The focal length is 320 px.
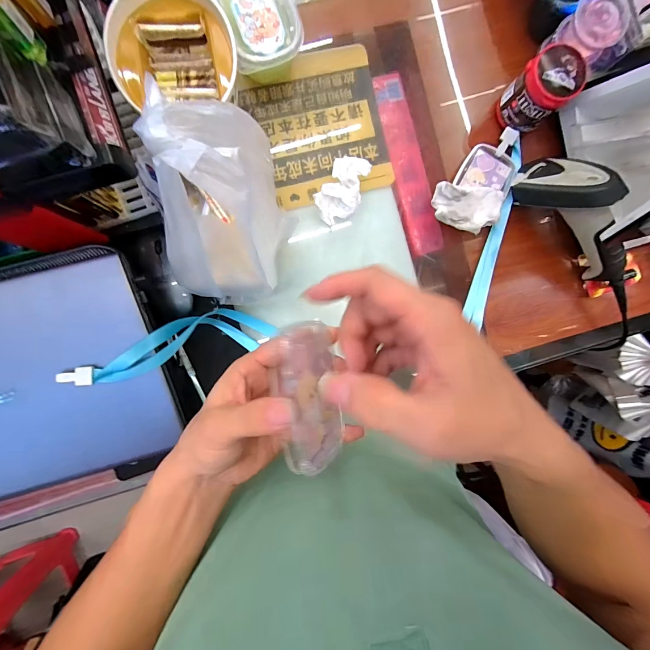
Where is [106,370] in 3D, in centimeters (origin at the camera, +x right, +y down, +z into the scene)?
(-22.8, 4.7, 33.8)

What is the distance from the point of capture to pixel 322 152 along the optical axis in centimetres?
46.2

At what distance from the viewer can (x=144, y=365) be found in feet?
1.14

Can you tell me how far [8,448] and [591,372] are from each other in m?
1.26

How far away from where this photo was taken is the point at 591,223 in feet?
1.30

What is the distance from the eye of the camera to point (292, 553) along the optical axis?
214 millimetres

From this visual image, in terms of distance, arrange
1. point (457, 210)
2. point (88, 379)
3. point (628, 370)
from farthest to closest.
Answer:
1. point (628, 370)
2. point (457, 210)
3. point (88, 379)

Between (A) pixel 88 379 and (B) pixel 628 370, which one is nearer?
(A) pixel 88 379

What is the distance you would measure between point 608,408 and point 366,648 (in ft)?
3.56

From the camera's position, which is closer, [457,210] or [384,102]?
[457,210]

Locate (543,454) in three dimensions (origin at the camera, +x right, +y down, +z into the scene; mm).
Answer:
(111, 66, 165)

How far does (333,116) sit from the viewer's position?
0.46m

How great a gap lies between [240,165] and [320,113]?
32.8cm

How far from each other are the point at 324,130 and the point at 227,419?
1.401 ft

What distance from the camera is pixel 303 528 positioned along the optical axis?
230 mm

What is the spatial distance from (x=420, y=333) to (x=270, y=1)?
0.45 m

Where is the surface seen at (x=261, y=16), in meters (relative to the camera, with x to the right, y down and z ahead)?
(-0.073, -0.353, 0.371)

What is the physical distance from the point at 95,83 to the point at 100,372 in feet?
0.87

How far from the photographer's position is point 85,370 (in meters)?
0.35

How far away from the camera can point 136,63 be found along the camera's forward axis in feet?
1.11

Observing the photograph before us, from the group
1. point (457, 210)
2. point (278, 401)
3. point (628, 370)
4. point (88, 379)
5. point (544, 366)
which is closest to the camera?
point (278, 401)

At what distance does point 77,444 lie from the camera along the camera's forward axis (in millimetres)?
467
